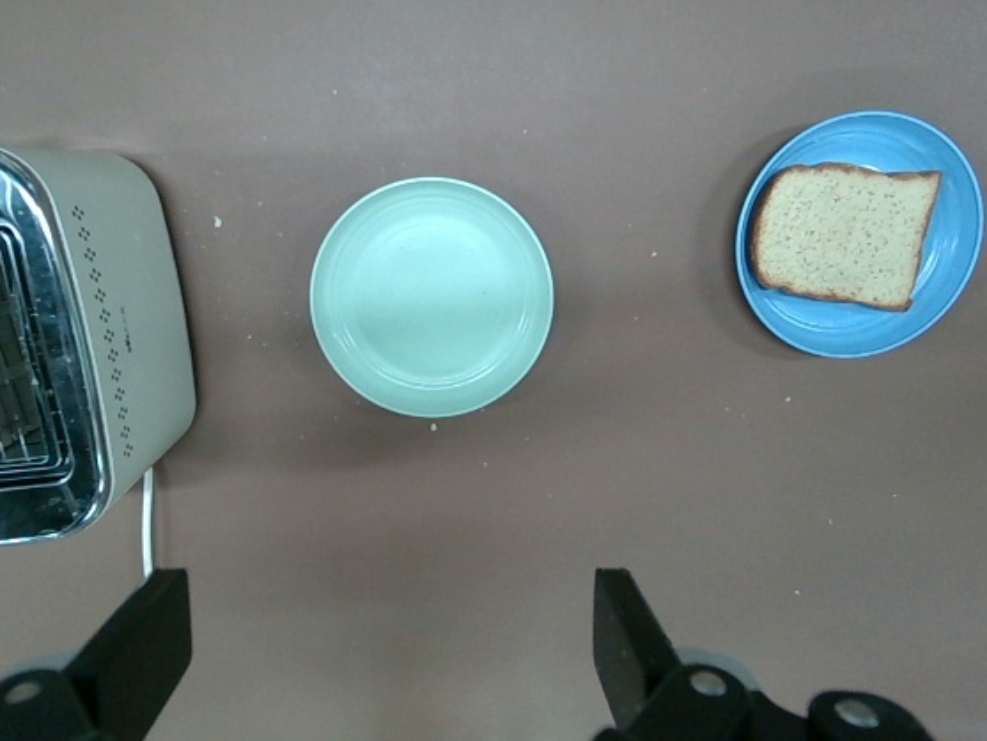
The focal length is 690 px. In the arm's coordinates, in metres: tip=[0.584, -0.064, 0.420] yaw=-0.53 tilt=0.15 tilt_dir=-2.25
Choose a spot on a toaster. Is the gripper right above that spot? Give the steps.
Toaster: pixel (39, 252)
Going straight down, the gripper lands at: (436, 279)
Offset right in the picture ~ -0.227 m
Offset up in the picture ~ 0.050 m
Picture right, in the arm's axes = (cos(yaw), sin(yaw)) = (cos(-0.53), sin(-0.53)) = (0.863, -0.506)
Picture up, in the arm's axes = (-sin(yaw), cos(yaw)) = (0.506, 0.863)
Move = offset right * picture right + offset up * picture up = -0.227 * (0.863, -0.506) + 0.050 * (0.506, 0.863) = (-0.171, 0.158) m
Target = tip + move = (0.584, -0.064) + (-0.171, 0.158) = (0.413, 0.094) m
Length of the move = sqrt((-0.171)**2 + 0.158**2) = 0.233 m
Lined up (within 0.02 m)? 0.233 >= 0.02, so no
